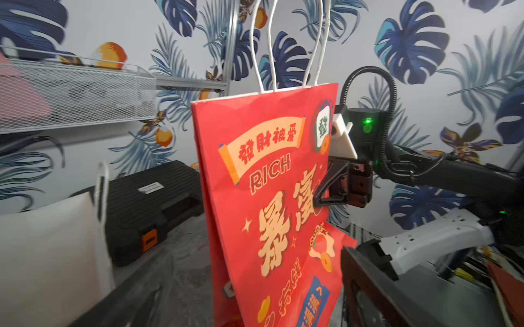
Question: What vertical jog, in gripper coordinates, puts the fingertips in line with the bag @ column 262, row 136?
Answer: up by 1.5 in

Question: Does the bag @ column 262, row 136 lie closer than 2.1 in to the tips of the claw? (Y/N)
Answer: N

